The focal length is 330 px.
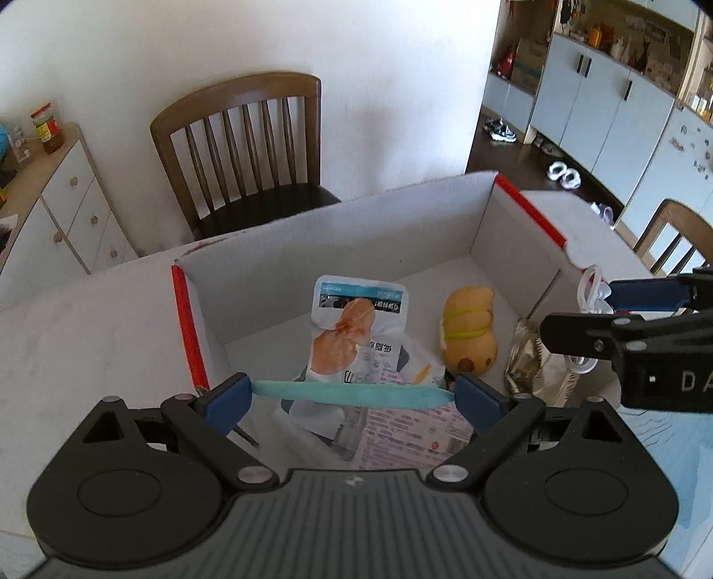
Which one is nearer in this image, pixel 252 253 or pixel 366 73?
pixel 252 253

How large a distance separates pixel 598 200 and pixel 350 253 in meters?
2.278

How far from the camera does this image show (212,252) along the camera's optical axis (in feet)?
0.672

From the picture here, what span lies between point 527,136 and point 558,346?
8.805ft

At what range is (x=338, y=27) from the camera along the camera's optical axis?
2.218 feet

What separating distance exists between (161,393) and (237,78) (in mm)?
787

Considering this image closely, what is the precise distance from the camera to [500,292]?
0.324 metres

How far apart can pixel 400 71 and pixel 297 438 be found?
3.337ft

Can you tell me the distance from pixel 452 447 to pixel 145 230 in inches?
44.81

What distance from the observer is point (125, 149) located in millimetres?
725

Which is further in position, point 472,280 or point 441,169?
point 441,169

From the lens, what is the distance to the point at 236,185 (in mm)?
902

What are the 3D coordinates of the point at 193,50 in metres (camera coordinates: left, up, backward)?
(0.403, 0.622, -0.599)

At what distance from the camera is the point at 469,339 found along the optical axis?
0.245 metres

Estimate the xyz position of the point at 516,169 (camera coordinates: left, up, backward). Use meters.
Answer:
(-1.100, 0.854, -1.930)

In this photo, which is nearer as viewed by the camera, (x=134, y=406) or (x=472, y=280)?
(x=134, y=406)

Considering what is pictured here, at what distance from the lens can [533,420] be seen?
77mm

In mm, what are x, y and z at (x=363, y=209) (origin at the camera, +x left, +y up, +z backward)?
(-8, 64, -239)

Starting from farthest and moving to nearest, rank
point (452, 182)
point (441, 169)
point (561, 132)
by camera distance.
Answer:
1. point (561, 132)
2. point (441, 169)
3. point (452, 182)

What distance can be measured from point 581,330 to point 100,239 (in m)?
1.024

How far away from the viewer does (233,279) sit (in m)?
0.229

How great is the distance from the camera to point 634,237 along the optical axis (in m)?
1.487

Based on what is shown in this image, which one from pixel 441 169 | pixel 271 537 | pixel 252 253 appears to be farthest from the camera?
pixel 441 169
